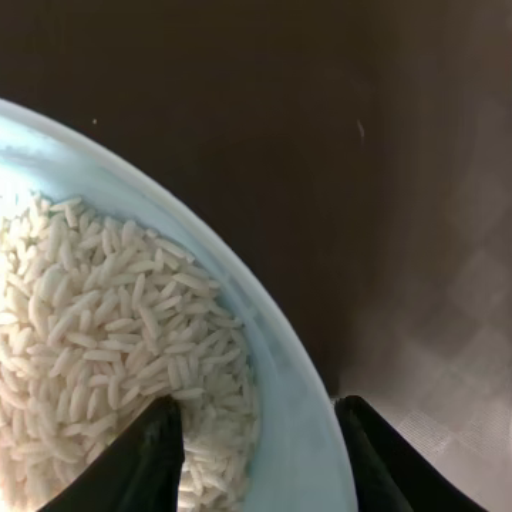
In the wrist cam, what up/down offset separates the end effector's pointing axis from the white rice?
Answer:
Should be 2.2 centimetres up.
